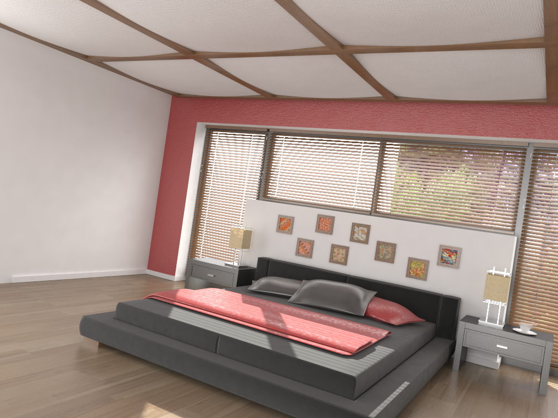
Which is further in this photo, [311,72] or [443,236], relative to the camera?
[443,236]

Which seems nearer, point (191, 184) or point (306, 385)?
point (306, 385)

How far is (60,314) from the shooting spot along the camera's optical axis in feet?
13.4

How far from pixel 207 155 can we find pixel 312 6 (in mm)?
3863

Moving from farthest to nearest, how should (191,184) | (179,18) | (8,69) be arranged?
(191,184)
(8,69)
(179,18)

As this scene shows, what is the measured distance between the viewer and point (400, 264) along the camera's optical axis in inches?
191

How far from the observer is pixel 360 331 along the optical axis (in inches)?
141

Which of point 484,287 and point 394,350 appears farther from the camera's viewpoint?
point 484,287

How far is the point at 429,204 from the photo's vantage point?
16.5 ft

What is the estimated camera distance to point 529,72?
11.3ft

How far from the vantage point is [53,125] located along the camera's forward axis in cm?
514

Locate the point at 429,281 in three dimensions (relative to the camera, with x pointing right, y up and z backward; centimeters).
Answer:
(145, -70, -470)

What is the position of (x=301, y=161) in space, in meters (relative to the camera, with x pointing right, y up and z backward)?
(0.26, 0.56, -5.79)

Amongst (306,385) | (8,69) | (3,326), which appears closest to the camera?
(306,385)

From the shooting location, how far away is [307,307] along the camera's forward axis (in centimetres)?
433

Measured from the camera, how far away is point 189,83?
518 cm

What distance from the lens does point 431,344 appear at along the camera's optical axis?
13.5 ft

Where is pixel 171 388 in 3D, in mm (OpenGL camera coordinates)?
(-641, -1065, -2892)

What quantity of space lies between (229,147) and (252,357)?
3804 mm

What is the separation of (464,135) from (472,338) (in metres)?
1.92

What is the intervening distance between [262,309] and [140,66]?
278cm

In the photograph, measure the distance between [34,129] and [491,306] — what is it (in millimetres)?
4762

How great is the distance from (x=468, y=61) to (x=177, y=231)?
4.22 m
